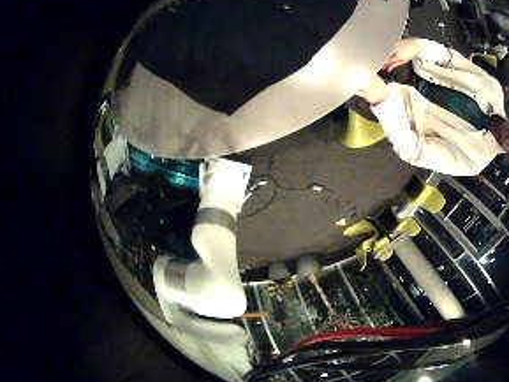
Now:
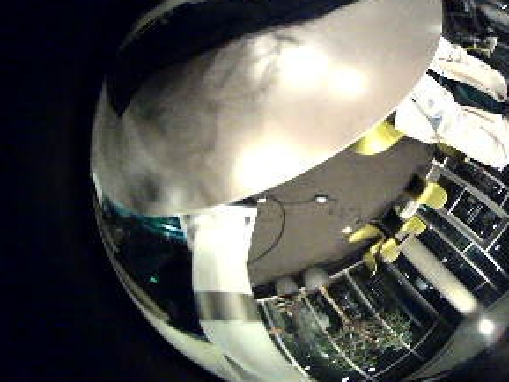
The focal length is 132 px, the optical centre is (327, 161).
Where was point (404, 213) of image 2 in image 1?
[401, 214]
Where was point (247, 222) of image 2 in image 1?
[244, 177]
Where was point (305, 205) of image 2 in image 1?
[303, 192]
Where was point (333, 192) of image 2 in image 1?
[331, 183]
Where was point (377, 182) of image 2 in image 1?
[374, 178]
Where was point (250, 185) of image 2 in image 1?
[247, 144]
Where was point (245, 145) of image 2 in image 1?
[246, 123]
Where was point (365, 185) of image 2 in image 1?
[361, 180]
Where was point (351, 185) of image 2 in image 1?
[347, 178]
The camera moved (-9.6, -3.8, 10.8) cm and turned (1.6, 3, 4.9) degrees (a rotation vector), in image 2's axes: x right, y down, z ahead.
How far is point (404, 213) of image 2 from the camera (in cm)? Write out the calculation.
Same point in image 1: (401, 214)
Lens distortion: too large to triangulate
Estimated depth ≈ 284.9 cm
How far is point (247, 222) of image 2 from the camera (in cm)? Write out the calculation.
Same point in image 1: (244, 177)
Lens distortion: too large to triangulate
Estimated depth ≈ 19.9 cm
